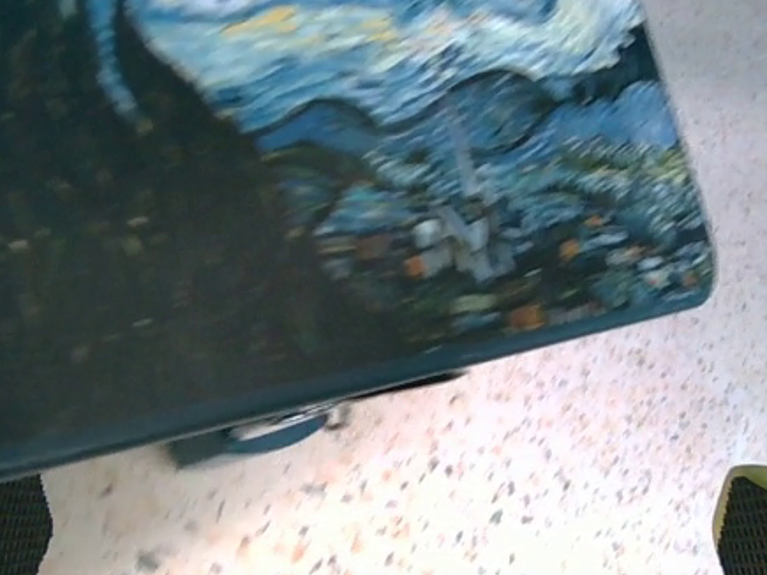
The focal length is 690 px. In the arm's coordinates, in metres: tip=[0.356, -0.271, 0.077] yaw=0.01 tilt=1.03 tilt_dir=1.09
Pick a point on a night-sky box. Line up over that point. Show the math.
Night-sky box: pixel (334, 90)
Going straight down, the gripper lands at: (188, 506)
Offset right in the image ≈ -0.017 m, after correcting for the viewing angle (in raw pixels, the point is right of the landing spot)
Offset up in the image ≈ 0.051 m
Image right, in the arm's axes = (cos(yaw), sin(yaw)) = (cos(0.01), sin(0.01)) = (1.000, 0.010)
Image up, in the arm's axes = (-sin(yaw), cos(yaw)) = (-0.010, 1.000)
Move = offset right * image right + offset up * image up = -0.017 * (1.000, 0.010) + 0.051 * (-0.010, 1.000) = (-0.018, 0.051) m
Target = tip + move = (0.356, -0.271) + (-0.018, 0.051) = (0.338, -0.220) m
Length of the move = sqrt((-0.018)^2 + 0.051^2) = 0.054 m
Lined up before the move (within 0.02 m)? 0.054 >= 0.02, so no
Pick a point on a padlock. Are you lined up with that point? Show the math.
Padlock: pixel (253, 440)
Going straight down, the gripper lands at: (188, 506)
Offset right in the image ≈ 0.012 m
Offset up in the image ≈ 0.014 m
Image right, in the arm's axes = (cos(yaw), sin(yaw)) = (cos(0.01), sin(0.01)) = (1.000, 0.010)
Image up, in the arm's axes = (-sin(yaw), cos(yaw)) = (-0.010, 1.000)
Move = offset right * image right + offset up * image up = 0.012 * (1.000, 0.010) + 0.014 * (-0.010, 1.000) = (0.012, 0.014) m
Target = tip + move = (0.356, -0.271) + (0.012, 0.014) = (0.368, -0.257) m
Length of the move = sqrt(0.012^2 + 0.014^2) = 0.018 m
Lined up (within 0.02 m)? 0.018 < 0.02, so yes
